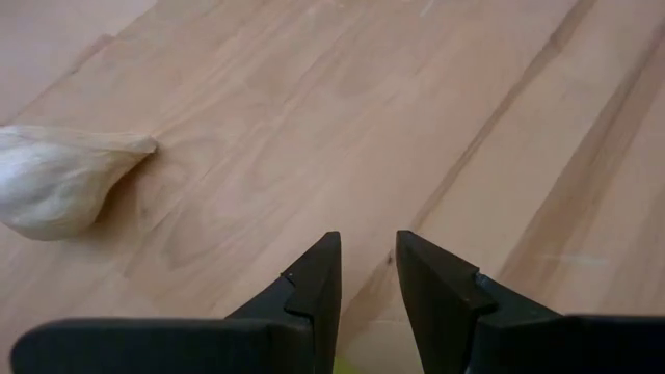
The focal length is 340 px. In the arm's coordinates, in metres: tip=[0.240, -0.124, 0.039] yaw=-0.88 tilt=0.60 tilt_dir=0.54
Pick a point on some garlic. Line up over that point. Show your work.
Garlic: at (57, 178)
Going straight down, the gripper lands at: (346, 257)
Offset right in the picture ≈ -0.116 m
Offset up in the picture ≈ 0.029 m
Picture right, in the arm's axes = (cos(yaw), sin(yaw)) = (cos(-0.88), sin(-0.88)) = (0.637, -0.771)
Picture up, in the arm's axes = (-sin(yaw), cos(yaw)) = (0.771, 0.637)
Move = offset right × picture right + offset up × picture up = -0.116 × (0.637, -0.771) + 0.029 × (0.771, 0.637) = (-0.052, 0.108) m
New position = tip + move = (0.240, -0.124) + (-0.052, 0.108) = (0.188, -0.016) m
Distance to move = √((-0.052)² + 0.108²) = 0.120 m
Lined up already (within 0.02 m)? 0.120 ≥ 0.02, so no
